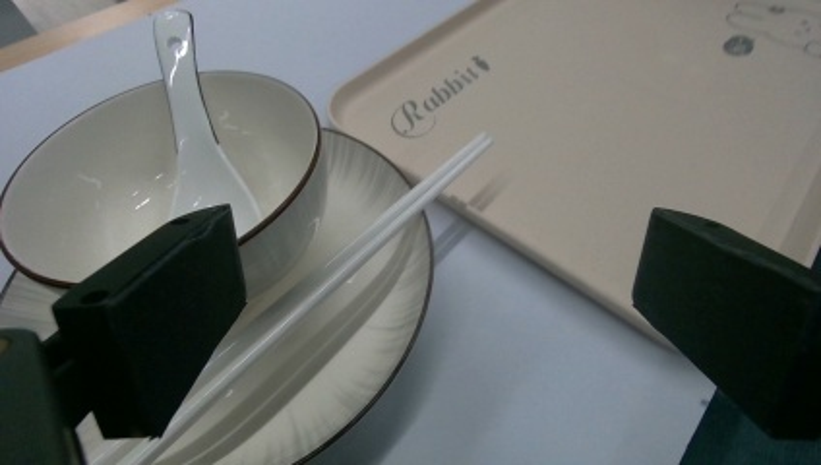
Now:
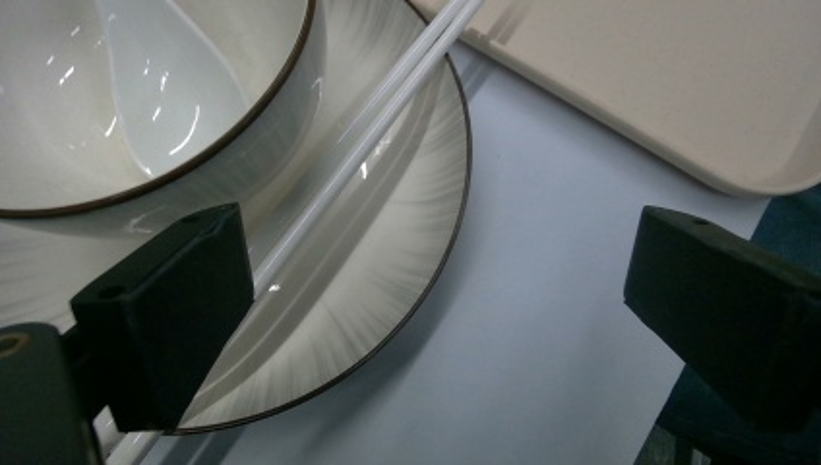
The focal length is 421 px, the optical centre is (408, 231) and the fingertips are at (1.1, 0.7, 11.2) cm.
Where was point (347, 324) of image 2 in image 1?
[301, 428]
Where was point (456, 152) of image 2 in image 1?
[420, 287]
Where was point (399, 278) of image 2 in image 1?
[355, 391]
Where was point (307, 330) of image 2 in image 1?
[265, 434]
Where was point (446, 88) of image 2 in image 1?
[420, 237]
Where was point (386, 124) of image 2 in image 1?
[368, 255]
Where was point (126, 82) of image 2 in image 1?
[181, 211]
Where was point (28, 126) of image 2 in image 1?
[102, 232]
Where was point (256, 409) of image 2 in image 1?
out of view
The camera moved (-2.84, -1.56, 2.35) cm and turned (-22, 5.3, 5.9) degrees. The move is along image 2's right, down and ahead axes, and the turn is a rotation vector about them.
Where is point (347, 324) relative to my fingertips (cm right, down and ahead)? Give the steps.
Same point in image 1: (301, 428)
Lens distortion: small
Without the rotation = (301, 428) rotated by (22, -5.3, -5.9) degrees = (283, 267)
Shift in x = 283 − 347 = -64 px
Pixels from centre = 283 − 408 = -125 px
Depth = (focal length × move right − pixels from centre × move ahead) / shift = (421 × (-2.84) − (-125) × 2.35) / (-64) = (-1195.64 − (-293.75)) / (-64) = -901.89 / (-64) = 14.1 cm
Right of the camera = (x − centre x) × depth / focal length = (347 − 408) × 14.1 / 421 = -2.0 cm
Down from the camera = (y − centre y) × depth / focal length = (324 − 231) × 14.1 / 421 = 3.1 cm
From the fingertips = (right, down, depth) − fingertips = (-2.0, 3.1, 14.1) − (1.1, 0.7, 11.2) = (-3.1, 2.4, 2.9) cm
Between the fingers? no
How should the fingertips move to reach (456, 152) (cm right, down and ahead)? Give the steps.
Same point in image 1: (420, 287)
Lens distortion: small
Without the rotation = (420, 287) rotated by (22, -5.3, -5.9) degrees = (378, 123)
Shift in x = 378 − 456 = -78 px
Pixels from centre = 378 − 408 = -30 px
Depth = (focal length × move right − pixels from centre × move ahead) / shift = (421 × (-2.84) − (-30) × 2.35) / (-78) = (-1195.64 − (-70.5)) / (-78) = -1125.14 / (-78) = 14.4 cm
Right of the camera = (x − centre x) × depth / focal length = (456 − 408) × 14.4 / 421 = 1.6 cm
Down from the camera = (y − centre y) × depth / focal length = (152 − 231) × 14.4 / 421 = -2.7 cm
From the fingertips = (right, down, depth) − fingertips = (1.6, -2.7, 14.4) − (1.1, 0.7, 11.2) = (0.5, -3.4, 3.2) cm
Between the fingers? no
